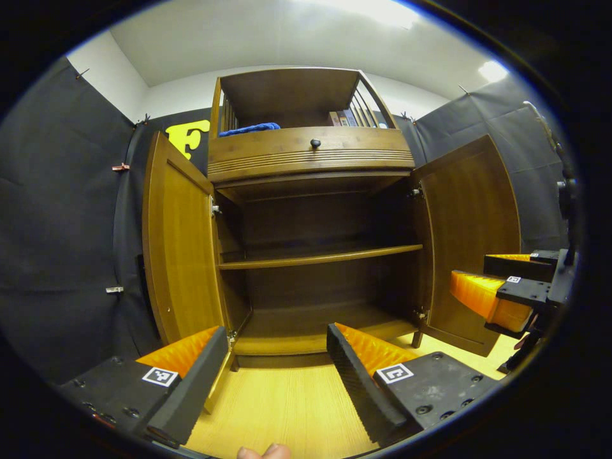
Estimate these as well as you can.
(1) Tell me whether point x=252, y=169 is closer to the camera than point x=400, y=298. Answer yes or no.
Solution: yes
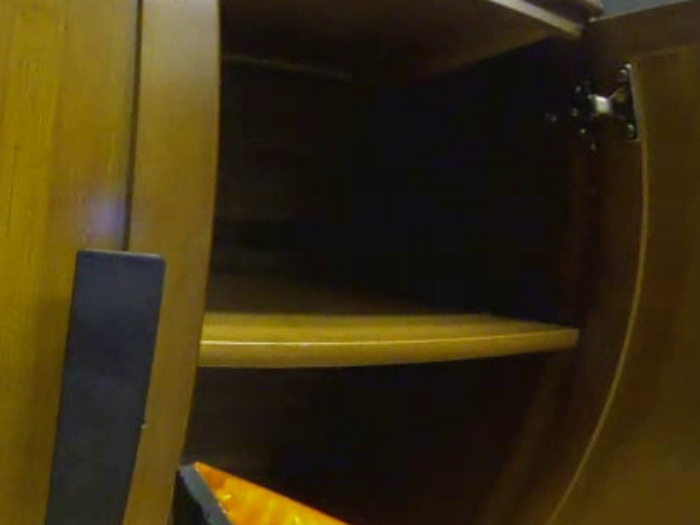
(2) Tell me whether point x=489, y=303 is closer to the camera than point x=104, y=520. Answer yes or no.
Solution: no
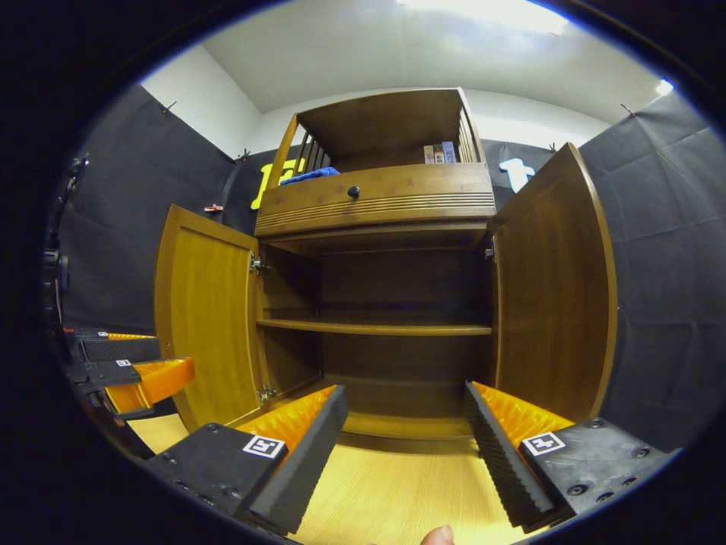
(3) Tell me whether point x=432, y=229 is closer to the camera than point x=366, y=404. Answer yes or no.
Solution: yes
